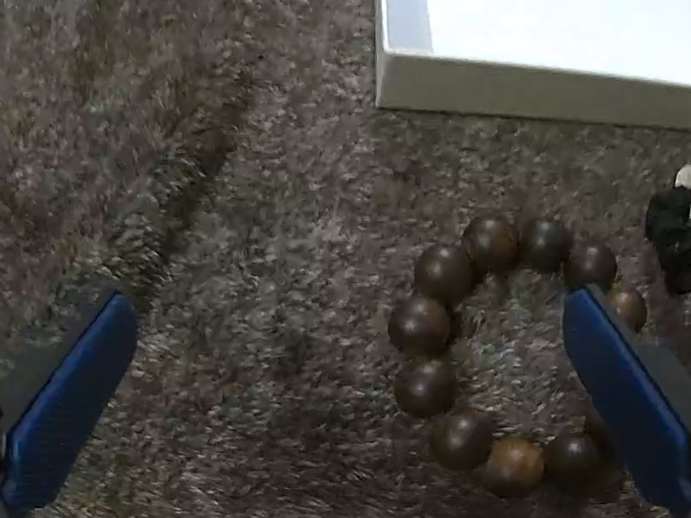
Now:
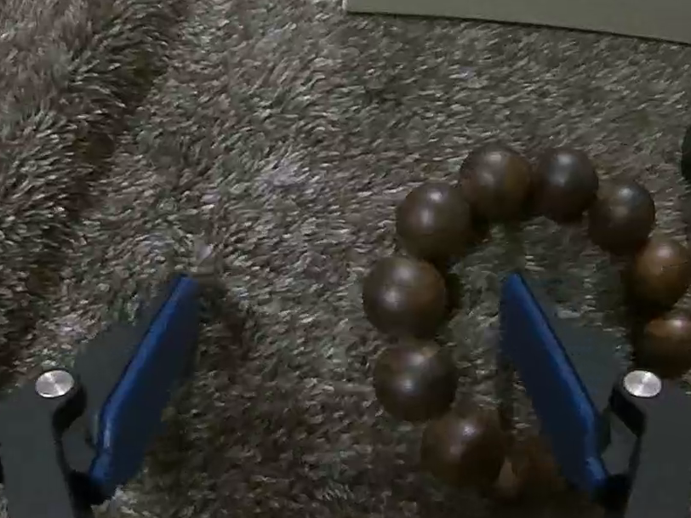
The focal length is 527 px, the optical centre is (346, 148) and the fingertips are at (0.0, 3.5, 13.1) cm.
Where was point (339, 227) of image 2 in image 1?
[371, 275]
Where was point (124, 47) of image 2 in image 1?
[206, 129]
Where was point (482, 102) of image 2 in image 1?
[483, 181]
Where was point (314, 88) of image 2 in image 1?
[353, 169]
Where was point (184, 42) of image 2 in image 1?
[250, 126]
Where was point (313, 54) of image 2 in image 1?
[353, 142]
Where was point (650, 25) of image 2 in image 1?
[628, 115]
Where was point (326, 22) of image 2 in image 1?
[362, 115]
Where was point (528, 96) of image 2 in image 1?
[520, 176]
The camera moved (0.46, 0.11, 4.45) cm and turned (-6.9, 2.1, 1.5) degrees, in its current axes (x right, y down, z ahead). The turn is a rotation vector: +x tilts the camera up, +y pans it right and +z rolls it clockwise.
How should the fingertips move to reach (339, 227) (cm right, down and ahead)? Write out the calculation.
Same point in image 1: (371, 275)
Lens distortion: too large to triangulate
Depth ≈ 13.2 cm
Right of the camera = (x − centre x) × depth / focal length = (339 − 346) × 13.2 / 527 = -0.2 cm
Down from the camera = (y − centre y) × depth / focal length = (227 − 148) × 13.2 / 527 = 2.0 cm
Offset = (right, down, depth) − fingertips = (-0.2, 2.0, 13.2) − (0.0, 3.5, 13.1) = (-0.2, -1.5, 0.1) cm
Would the fingertips close on that exact spot? maybe
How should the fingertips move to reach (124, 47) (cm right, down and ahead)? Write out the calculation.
Same point in image 1: (206, 129)
Lens distortion: too large to triangulate
Depth ≈ 13.7 cm
Right of the camera ≈ -6.2 cm
Down from the camera ≈ -2.9 cm
Offset = (right, down, depth) − fingertips = (-6.2, -2.9, 13.7) − (0.0, 3.5, 13.1) = (-6.2, -6.4, 0.6) cm
Would the fingertips close on that exact spot? no
